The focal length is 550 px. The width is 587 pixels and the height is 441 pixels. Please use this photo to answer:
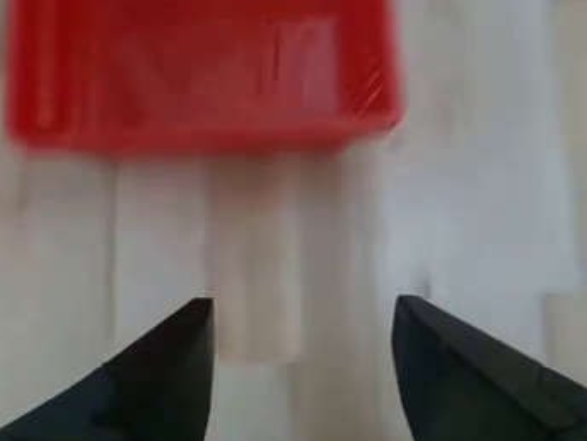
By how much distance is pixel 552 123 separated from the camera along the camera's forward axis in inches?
11.33

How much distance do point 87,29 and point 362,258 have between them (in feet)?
0.601

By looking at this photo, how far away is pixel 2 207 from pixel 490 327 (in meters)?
0.246

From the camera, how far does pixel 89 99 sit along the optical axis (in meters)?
0.275

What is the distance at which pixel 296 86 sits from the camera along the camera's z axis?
0.283m

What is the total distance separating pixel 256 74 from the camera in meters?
0.283

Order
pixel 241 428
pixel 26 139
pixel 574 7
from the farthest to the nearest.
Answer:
pixel 574 7, pixel 241 428, pixel 26 139

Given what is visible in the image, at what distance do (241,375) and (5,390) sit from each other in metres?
0.113

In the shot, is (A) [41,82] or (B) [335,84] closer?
(A) [41,82]

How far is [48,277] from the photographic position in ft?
0.857

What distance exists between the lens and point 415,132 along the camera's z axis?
11.17 inches

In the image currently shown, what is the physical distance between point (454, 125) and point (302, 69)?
0.268 feet

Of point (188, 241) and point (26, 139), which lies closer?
point (26, 139)

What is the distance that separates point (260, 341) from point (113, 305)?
2.87 inches

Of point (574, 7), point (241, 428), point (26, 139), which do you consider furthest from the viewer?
point (574, 7)

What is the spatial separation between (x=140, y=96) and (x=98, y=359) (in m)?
0.133

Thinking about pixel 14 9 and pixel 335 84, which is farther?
pixel 335 84

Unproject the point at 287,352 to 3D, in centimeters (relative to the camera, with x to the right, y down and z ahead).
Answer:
(-0.3, 6.2, 26.0)

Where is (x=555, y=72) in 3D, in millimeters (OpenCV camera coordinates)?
(133, -75, 293)

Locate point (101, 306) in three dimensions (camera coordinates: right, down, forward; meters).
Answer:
(-0.093, 0.042, 0.260)

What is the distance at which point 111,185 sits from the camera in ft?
0.890

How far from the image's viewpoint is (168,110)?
277mm

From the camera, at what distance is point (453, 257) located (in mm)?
272
